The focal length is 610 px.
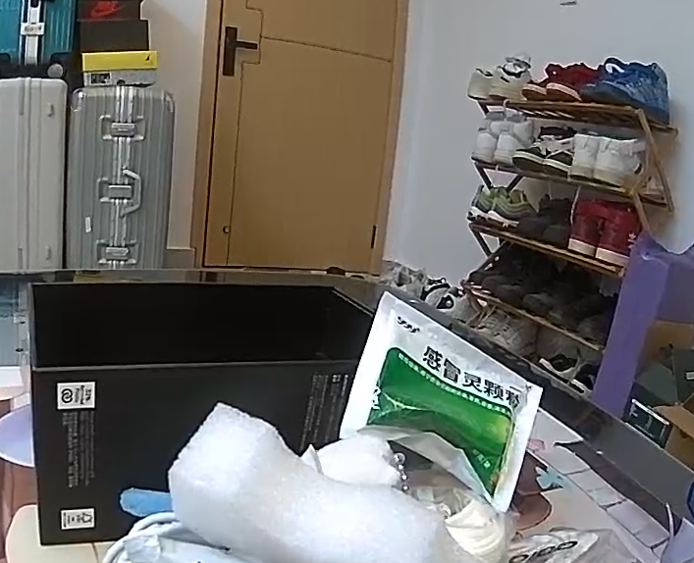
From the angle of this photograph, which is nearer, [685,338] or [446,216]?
[685,338]

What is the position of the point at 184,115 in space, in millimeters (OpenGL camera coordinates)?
(-639, 712, -2403)

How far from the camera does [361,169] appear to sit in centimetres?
284.8

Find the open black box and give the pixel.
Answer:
(183, 419)

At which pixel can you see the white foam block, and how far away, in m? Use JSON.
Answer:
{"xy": [309, 517], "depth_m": 0.130}

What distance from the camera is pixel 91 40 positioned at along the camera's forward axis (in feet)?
6.042

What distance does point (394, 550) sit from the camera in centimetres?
12.6

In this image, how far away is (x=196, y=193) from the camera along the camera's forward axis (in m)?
2.514

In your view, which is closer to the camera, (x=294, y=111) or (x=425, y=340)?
(x=425, y=340)

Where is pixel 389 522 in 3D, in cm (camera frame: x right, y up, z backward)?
(1.1, -5.4, -13.1)

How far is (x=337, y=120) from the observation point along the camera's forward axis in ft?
8.943

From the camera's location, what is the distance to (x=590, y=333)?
161.0 cm

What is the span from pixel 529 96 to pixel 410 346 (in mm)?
1733

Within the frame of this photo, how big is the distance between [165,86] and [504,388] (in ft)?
7.802

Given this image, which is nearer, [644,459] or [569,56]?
[644,459]

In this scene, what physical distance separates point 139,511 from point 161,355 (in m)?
0.129

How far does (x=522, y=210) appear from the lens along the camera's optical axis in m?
1.913

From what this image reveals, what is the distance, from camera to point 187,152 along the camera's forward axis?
2.453 m

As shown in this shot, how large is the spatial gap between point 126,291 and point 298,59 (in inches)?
97.56
